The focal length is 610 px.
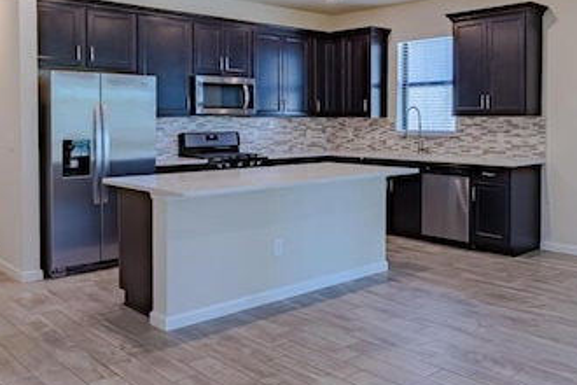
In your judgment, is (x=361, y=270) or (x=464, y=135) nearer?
(x=361, y=270)

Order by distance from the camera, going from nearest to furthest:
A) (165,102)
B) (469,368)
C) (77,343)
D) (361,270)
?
1. (469,368)
2. (77,343)
3. (361,270)
4. (165,102)

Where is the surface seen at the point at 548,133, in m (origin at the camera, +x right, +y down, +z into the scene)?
(2.65, -0.59, 5.93)

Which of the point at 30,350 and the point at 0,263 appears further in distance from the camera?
the point at 0,263

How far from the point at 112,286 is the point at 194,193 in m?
1.88

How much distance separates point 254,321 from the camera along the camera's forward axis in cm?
424

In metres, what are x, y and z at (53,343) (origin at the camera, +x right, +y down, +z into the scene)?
(-1.38, 0.90, 3.97)

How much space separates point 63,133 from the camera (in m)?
5.48

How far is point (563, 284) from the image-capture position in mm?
4776

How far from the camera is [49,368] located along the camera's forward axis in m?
3.60

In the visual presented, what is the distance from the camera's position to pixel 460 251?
20.0 feet

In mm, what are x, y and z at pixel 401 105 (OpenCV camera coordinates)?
(1405, -1072, 7438)

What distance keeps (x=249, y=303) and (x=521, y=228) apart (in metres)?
2.91

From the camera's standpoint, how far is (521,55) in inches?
227

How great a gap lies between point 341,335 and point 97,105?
311cm

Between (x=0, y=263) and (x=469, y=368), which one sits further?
(x=0, y=263)

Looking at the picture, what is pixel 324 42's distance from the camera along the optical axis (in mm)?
7836

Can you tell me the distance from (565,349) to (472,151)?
11.5 ft

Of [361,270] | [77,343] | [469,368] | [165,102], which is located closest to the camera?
[469,368]

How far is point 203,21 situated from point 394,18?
232cm

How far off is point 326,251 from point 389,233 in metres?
2.24

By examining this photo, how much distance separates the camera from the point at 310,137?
27.1ft

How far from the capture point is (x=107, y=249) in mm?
5872
